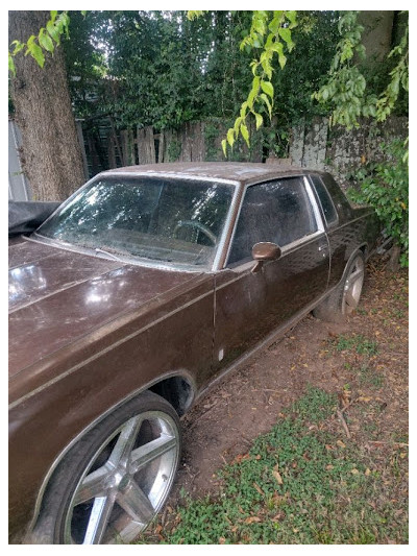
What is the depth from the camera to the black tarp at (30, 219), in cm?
286.1
